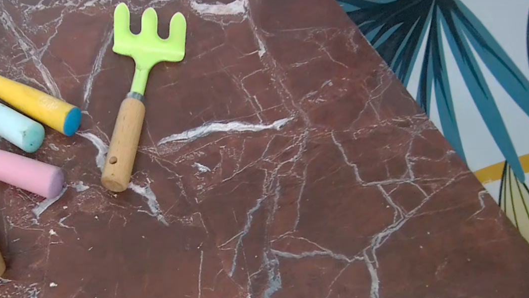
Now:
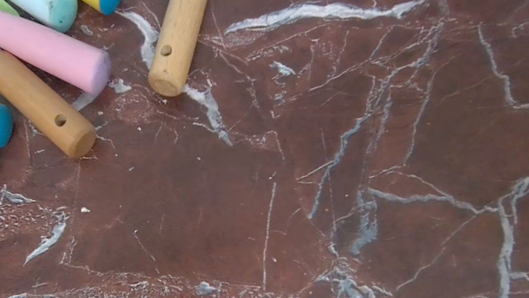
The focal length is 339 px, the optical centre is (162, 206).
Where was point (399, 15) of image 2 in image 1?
[278, 128]
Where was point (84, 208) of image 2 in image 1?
[52, 283]
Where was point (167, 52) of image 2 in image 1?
[114, 161]
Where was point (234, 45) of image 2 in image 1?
[165, 153]
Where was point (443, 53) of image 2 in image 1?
[311, 151]
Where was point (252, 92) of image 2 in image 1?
[180, 185]
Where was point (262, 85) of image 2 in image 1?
[187, 179]
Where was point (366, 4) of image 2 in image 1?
[255, 121]
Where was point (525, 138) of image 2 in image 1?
[373, 205]
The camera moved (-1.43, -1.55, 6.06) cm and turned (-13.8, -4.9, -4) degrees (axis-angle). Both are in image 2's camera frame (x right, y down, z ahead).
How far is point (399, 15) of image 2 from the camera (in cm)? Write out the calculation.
Same point in image 1: (278, 128)
Lens distortion: small, but non-square pixels can throw off triangulation
Estimated depth ≈ 22.4 cm
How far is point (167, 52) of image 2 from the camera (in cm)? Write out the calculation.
Same point in image 1: (114, 161)
Lens distortion: small, but non-square pixels can throw off triangulation
Estimated depth ≈ 20.6 cm
